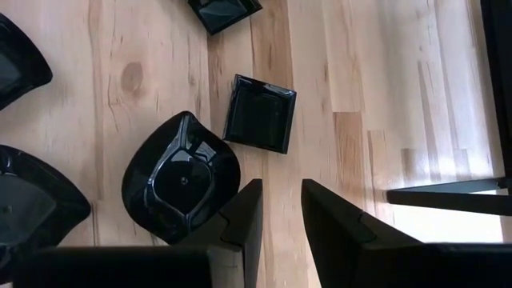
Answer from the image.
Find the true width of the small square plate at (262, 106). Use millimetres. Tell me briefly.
Best guess: 60 millimeters.
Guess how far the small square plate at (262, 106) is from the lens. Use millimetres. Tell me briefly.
Approximately 243 millimeters.
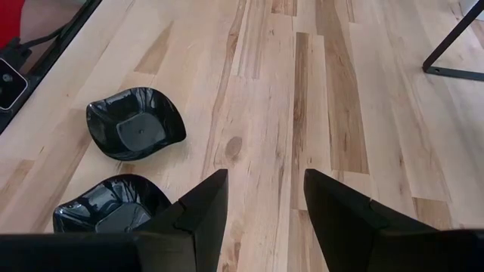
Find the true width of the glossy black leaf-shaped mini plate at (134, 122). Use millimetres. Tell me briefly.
Best guess: 86 millimeters.
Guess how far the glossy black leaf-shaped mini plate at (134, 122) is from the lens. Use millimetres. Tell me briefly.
Approximately 279 millimeters.
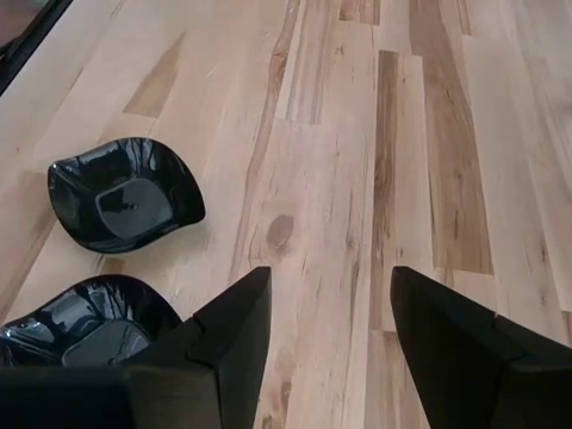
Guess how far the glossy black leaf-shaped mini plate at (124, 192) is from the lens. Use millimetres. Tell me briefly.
Approximately 277 millimeters.
